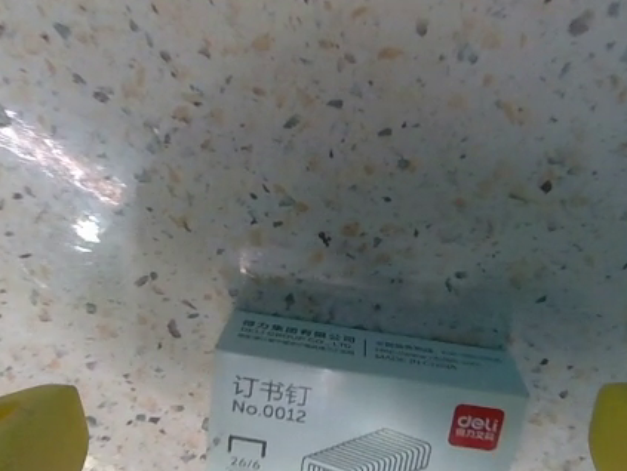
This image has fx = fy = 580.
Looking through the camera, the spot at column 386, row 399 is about 10.1 cm away.
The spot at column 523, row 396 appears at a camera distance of 10.0 cm.
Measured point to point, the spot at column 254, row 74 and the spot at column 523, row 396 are 7.2 cm apart.
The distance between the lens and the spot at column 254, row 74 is 9.7 cm.
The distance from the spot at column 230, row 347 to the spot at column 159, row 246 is 2.4 cm.
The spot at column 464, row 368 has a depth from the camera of 10.5 cm.
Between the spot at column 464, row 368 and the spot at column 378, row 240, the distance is 2.7 cm.
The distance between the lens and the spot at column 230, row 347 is 10.2 cm.
